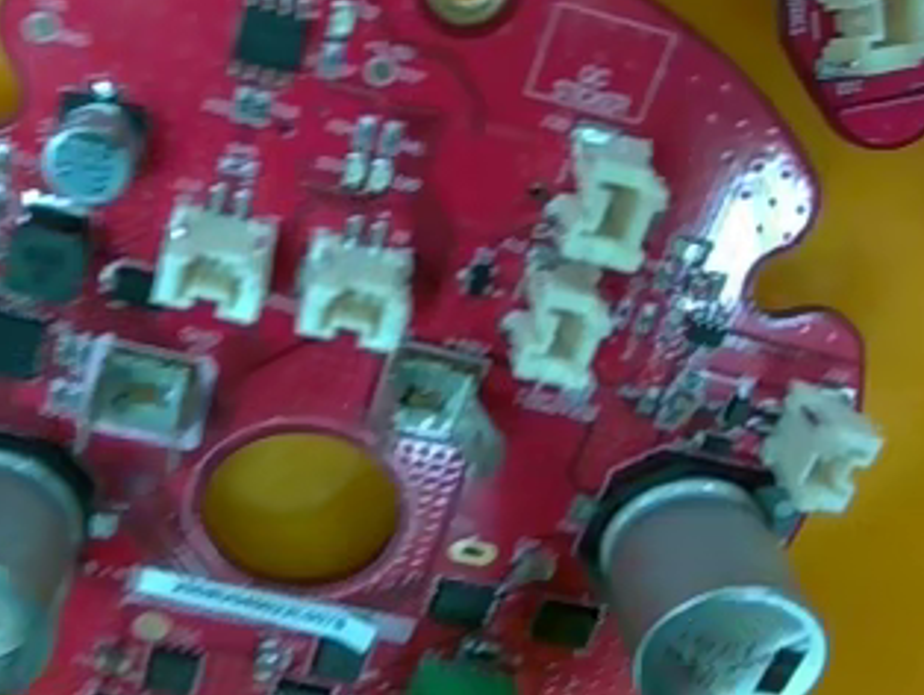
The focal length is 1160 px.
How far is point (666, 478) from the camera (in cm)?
10.2
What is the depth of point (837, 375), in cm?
10.0
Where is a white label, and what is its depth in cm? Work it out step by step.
Pixel: (345, 625)
Endpoints: (133, 581), (389, 637)
Apparent size = sqrt((389 - 133)**2 + (637 - 581)**2) = 262 px
Actual size ~ 2.6 cm
Distance from the camera = focal length * actual size / apparent size = 1160 * 2.6 / 262 = 11.5 cm
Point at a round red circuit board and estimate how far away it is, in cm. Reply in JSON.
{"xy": [478, 148], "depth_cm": 8.9}
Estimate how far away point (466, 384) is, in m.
0.098
